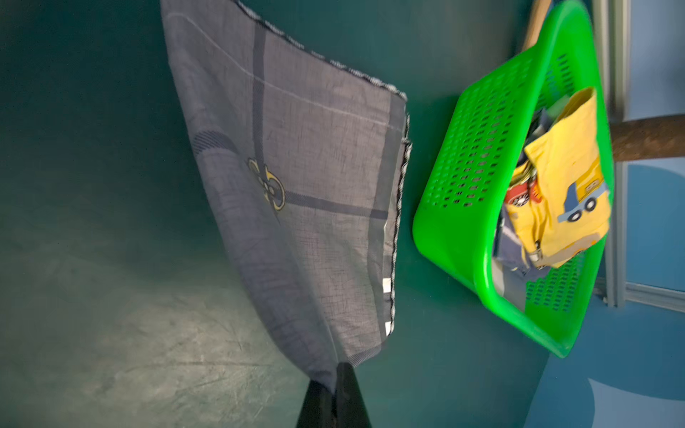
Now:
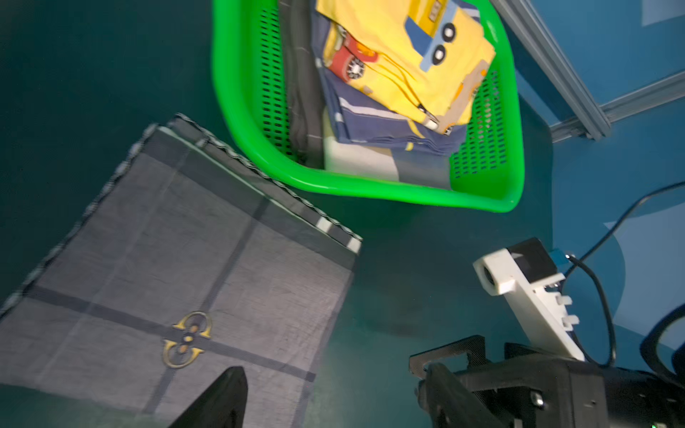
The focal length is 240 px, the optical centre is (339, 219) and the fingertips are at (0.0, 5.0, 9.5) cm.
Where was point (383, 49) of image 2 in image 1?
[547, 196]
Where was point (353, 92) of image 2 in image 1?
[505, 213]
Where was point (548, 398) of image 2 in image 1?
out of view
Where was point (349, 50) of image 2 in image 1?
[528, 187]
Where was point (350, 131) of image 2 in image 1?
[499, 249]
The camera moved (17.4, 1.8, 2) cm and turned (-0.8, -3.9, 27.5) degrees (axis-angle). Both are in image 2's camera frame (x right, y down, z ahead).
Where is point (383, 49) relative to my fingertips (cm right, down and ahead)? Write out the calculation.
Match in image 1: (547, 196)
Lens distortion: small
With the camera's turn undone = (547, 196) rotated by (0.8, 3.9, -27.5) degrees = (540, 88)
Parallax in x = 540 - 383 = 157 px
Pixels from centre = 540 - 339 = 201 px
Depth = (focal length * move right - pixels from centre * move ahead) / parallax = (240 * 17.4 - 201 * 2) / 157 = (4176 - 402) / 157 = 3774 / 157 = 24.0 cm
Right of the camera ≈ 4.4 cm
Down from the camera ≈ -15.9 cm
Offset = (right, down, depth) - fingertips = (4.4, -15.9, 24.0) - (0.0, 5.0, 9.5) = (4.4, -20.9, 14.5) cm
Would the fingertips close on that exact spot? no
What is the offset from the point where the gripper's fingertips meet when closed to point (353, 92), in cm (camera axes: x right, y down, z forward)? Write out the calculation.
Match in image 1: (505, 213)
Lens distortion: small
With the camera's turn undone = (505, 213) rotated by (0.8, 3.9, -27.5) degrees = (506, 125)
Parallax in x = 506 - 353 = 153 px
Pixels from centre = 506 - 339 = 167 px
Depth = (focal length * move right - pixels from centre * move ahead) / parallax = (240 * 17.4 - 167 * 2) / 153 = (4176 - 334) / 153 = 3842 / 153 = 25.1 cm
Right of the camera ≈ 1.5 cm
Down from the camera ≈ -12.5 cm
Offset = (right, down, depth) - fingertips = (1.5, -12.5, 25.1) - (0.0, 5.0, 9.5) = (1.5, -17.5, 15.6) cm
Would the fingertips close on that exact spot? no
